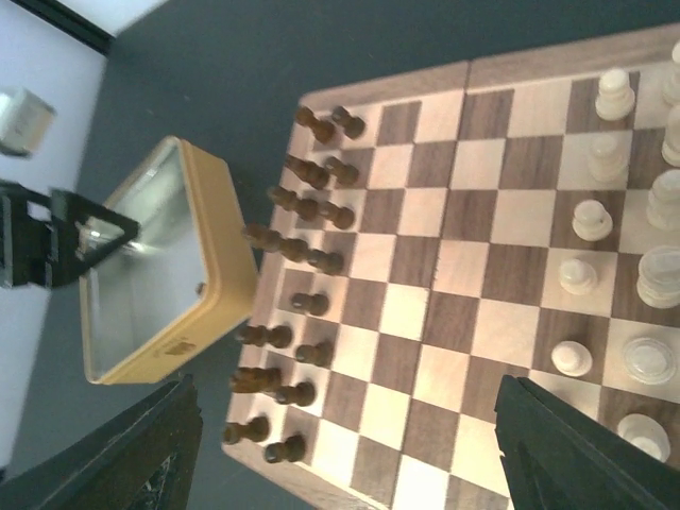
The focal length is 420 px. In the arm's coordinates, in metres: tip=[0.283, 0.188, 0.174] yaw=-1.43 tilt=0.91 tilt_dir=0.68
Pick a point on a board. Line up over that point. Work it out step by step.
Board: at (457, 276)
Spot straight below the gripper: (503, 390)
Offset right in the image ≈ -0.018 m
Offset up in the image ≈ 0.061 m
Image right, in the arm's axes = (cos(yaw), sin(yaw)) = (cos(-1.43), sin(-1.43)) = (0.140, -0.990)
Image up, in the arm's axes = (-sin(yaw), cos(yaw)) = (0.990, 0.140)
Move = offset right · image right + offset up · image up = -0.018 · (0.140, -0.990) + 0.061 · (0.990, 0.140) = (0.058, 0.026) m
Target = tip + move = (0.283, 0.188) + (0.058, 0.026) = (0.341, 0.214) m
Length of the move = √(0.058² + 0.026²) = 0.064 m
Lined up before moving (within 0.02 m)? 0.064 ≥ 0.02, so no
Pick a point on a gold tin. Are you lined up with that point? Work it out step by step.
Gold tin: at (160, 276)
Spot straight below the gripper: (503, 390)
Offset right in the image ≈ -0.351 m
Offset up in the image ≈ 0.112 m
Image right, in the arm's axes = (cos(yaw), sin(yaw)) = (cos(-1.43), sin(-1.43)) = (0.140, -0.990)
Image up, in the arm's axes = (-sin(yaw), cos(yaw)) = (0.990, 0.140)
Move = offset right · image right + offset up · image up = -0.351 · (0.140, -0.990) + 0.112 · (0.990, 0.140) = (0.062, 0.363) m
Target = tip + move = (0.283, 0.188) + (0.062, 0.363) = (0.345, 0.551) m
Length of the move = √(0.062² + 0.363²) = 0.368 m
Lined up (within 0.02 m)? 0.368 ≥ 0.02, so no
